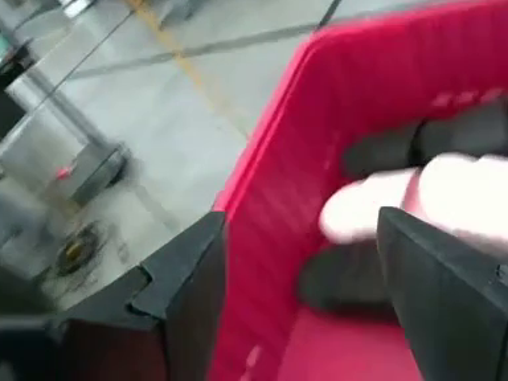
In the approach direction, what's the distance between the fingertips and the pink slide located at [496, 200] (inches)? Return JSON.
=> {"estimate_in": 11.6}
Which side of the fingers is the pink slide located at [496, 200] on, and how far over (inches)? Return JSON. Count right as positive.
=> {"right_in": 9.1}
